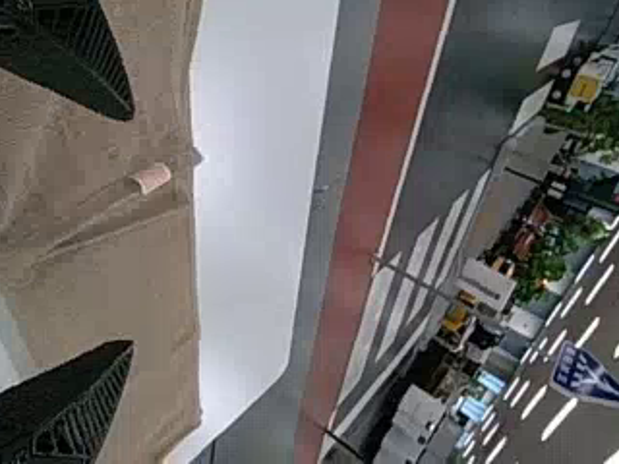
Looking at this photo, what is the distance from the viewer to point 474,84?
3843mm

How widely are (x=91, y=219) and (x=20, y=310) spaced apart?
8.3 cm

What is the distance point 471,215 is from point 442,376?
4.397 m

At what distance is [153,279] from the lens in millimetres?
410

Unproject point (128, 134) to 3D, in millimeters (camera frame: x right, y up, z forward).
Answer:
(-137, 74, 314)

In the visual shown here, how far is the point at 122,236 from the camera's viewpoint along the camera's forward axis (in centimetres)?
35.5

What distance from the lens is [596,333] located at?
8.067 m

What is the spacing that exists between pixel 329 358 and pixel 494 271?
180.23 inches

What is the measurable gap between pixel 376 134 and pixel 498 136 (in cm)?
384.8

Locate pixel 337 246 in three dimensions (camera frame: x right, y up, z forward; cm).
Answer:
(19.7, -10.3, 296.8)

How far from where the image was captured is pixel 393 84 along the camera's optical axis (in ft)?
8.271

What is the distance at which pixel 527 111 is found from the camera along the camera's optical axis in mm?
6679

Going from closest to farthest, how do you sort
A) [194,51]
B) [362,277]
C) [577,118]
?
[194,51], [362,277], [577,118]

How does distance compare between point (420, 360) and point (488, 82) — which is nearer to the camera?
point (488, 82)

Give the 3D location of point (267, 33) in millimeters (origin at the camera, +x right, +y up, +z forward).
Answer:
(-40, 190, 398)

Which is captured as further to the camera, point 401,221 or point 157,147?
point 401,221

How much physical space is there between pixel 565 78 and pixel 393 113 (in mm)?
6616

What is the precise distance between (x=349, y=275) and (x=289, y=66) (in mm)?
3053

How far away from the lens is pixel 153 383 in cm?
47.9

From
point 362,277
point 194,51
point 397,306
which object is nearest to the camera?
point 194,51

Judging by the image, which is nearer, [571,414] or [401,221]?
[401,221]

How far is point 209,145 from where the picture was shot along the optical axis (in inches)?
15.86

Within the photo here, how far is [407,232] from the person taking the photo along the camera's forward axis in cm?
427.8
